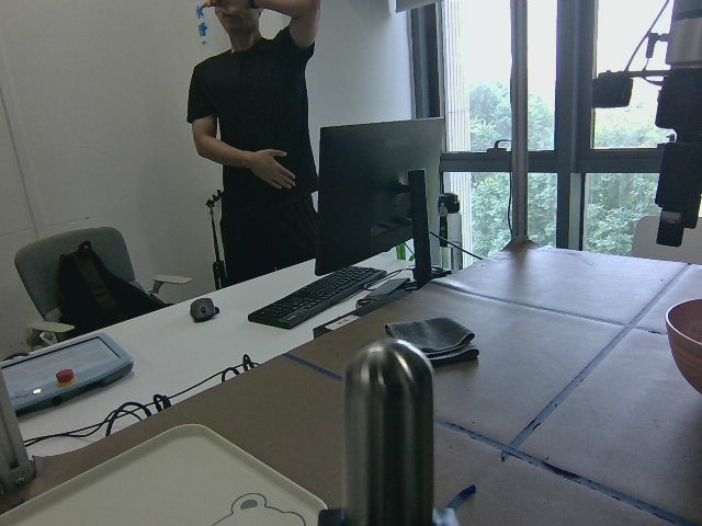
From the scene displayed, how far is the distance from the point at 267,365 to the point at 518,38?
0.939 meters

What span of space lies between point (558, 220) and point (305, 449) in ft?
7.704

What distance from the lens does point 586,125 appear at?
2418 mm

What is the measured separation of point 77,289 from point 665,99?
1959mm

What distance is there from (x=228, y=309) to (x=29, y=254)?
958 millimetres

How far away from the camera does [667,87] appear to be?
1.539 feet

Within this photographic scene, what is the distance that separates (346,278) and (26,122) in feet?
5.445

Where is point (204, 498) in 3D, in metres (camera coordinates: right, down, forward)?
(-0.149, 0.236, 0.518)

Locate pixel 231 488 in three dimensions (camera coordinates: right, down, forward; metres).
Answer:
(-0.124, 0.231, 0.529)

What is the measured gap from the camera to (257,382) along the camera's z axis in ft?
2.445

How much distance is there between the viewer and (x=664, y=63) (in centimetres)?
47.8

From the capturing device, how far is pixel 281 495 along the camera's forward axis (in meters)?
0.511

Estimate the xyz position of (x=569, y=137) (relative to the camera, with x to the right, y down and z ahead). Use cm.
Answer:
(104.8, -61.8, 244.9)

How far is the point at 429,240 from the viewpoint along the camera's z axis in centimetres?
124.3

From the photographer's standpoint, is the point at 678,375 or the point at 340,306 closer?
the point at 678,375

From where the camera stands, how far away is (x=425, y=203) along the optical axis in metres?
1.214

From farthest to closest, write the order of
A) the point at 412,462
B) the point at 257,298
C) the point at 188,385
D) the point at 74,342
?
the point at 257,298
the point at 74,342
the point at 188,385
the point at 412,462

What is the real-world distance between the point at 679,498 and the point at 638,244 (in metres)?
1.594

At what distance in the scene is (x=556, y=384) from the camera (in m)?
0.674

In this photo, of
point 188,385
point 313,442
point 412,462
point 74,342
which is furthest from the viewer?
point 74,342

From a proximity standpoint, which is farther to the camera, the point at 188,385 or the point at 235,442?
the point at 188,385

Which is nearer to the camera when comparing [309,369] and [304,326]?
[309,369]

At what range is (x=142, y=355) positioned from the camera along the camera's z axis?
111.8 centimetres
